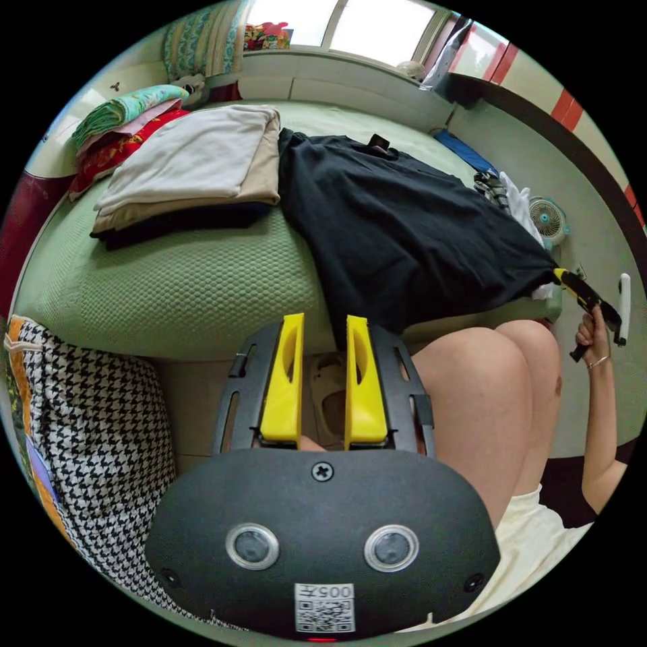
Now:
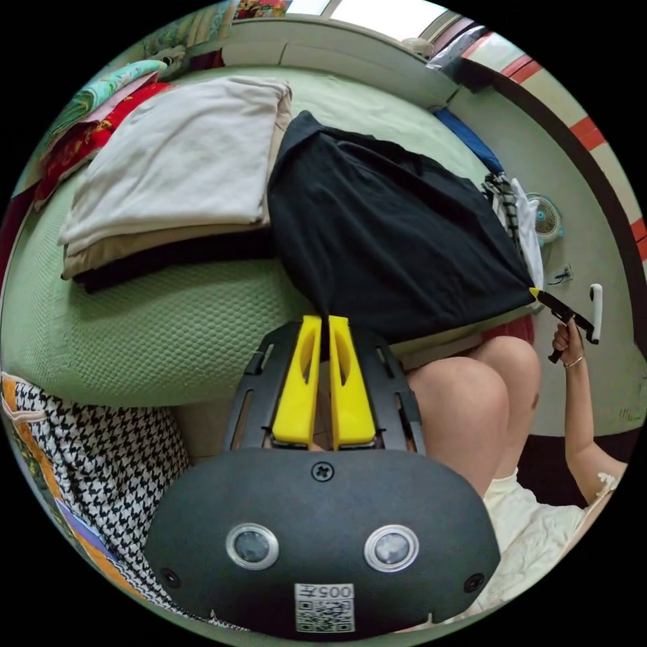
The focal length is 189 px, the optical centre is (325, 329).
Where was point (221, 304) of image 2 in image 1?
[198, 256]
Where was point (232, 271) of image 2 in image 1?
[213, 234]
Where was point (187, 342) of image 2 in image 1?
[166, 283]
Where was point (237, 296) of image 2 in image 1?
[212, 251]
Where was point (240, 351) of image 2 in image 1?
[205, 293]
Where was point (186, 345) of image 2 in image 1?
[165, 285]
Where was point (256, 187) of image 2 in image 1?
[238, 175]
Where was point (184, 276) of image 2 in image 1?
[178, 238]
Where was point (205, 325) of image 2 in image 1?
[182, 270]
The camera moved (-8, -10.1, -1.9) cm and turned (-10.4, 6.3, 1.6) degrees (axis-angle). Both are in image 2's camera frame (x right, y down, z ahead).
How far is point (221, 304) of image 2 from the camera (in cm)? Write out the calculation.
Same point in image 1: (198, 256)
Lens distortion: too large to triangulate
Depth by eye ≈ 18.9 cm
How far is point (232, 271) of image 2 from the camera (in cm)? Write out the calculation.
Same point in image 1: (213, 234)
Lens distortion: too large to triangulate
Depth by eye ≈ 19.7 cm
